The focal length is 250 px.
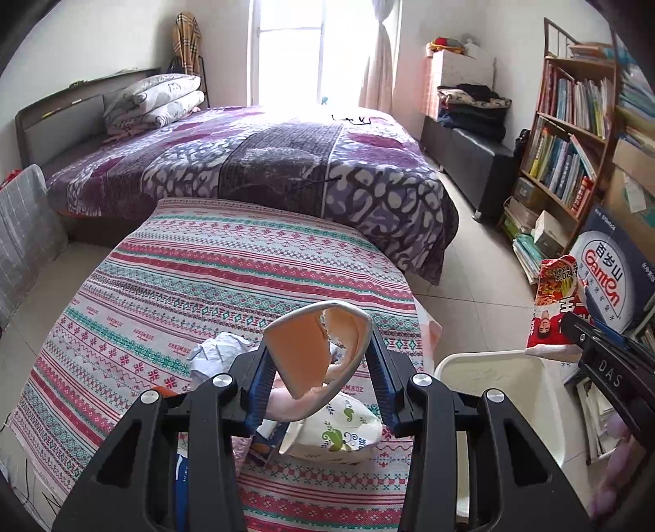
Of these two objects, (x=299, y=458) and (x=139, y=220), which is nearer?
(x=299, y=458)

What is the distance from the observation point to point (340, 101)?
212.5 centimetres

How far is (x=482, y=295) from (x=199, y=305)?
33.10 inches

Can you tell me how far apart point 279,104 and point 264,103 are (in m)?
0.16

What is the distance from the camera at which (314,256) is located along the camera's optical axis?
1.377 ft

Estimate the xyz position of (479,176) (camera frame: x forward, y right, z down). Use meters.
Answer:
(1.034, 0.793, -0.476)

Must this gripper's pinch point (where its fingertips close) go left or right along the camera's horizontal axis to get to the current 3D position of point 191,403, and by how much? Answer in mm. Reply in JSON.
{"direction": "left", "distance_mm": 40}

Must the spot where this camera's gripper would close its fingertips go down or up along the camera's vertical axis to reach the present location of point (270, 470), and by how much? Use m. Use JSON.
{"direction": "down", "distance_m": 0.162}

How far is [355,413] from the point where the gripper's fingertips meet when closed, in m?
0.13

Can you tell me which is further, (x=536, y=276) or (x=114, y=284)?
(x=536, y=276)

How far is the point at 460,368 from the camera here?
29.9 cm

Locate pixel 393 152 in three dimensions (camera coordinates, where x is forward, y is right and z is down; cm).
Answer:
(63.1, 19.8, -33.0)

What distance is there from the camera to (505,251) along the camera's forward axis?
3.133ft

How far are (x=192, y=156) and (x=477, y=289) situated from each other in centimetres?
100.5

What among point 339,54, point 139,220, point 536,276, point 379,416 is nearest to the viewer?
point 379,416

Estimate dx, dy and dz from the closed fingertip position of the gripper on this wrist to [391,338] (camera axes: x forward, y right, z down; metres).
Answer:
(0.183, 0.090, 0.053)

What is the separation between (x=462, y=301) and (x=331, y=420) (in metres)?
0.69

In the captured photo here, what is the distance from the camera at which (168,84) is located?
1129mm

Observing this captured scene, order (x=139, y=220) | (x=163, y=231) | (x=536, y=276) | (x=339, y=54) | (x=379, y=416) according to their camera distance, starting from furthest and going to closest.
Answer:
(x=339, y=54) > (x=536, y=276) > (x=139, y=220) > (x=163, y=231) > (x=379, y=416)

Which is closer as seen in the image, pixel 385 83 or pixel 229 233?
pixel 229 233

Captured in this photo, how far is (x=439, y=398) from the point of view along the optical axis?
63 mm

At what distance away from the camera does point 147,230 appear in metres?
0.45

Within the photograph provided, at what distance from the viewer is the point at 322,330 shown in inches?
4.18

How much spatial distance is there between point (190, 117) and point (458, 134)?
1822mm

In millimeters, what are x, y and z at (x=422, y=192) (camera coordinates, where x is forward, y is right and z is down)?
(511, 221, -174)

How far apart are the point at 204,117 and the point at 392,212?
1.50 metres

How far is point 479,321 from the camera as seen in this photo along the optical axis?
26.23 inches
